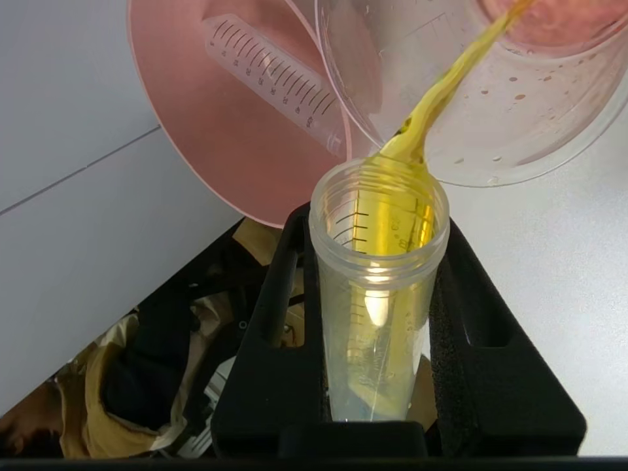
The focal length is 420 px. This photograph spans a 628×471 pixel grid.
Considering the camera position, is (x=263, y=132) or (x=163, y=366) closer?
(x=263, y=132)

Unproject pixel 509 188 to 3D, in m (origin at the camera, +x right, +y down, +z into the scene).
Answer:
(0.111, -0.027, 0.233)

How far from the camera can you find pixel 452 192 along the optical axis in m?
0.261

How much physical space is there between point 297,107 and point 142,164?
0.289 meters

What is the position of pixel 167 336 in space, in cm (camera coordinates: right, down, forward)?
(-31.1, 21.6, 91.7)

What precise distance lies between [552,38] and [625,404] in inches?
9.61

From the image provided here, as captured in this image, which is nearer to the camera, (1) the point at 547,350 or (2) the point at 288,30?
(2) the point at 288,30

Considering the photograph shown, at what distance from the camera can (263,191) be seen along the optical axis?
274 millimetres

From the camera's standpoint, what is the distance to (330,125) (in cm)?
21.7

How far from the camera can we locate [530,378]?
0.069m

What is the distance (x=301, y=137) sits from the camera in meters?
0.284

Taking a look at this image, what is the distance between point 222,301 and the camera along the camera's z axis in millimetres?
1159

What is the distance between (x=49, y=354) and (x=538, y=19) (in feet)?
2.236

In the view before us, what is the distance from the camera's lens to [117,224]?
1.633ft

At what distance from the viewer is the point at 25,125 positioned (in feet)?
0.993

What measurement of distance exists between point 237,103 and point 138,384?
29.56 inches

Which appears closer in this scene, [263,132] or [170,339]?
[263,132]
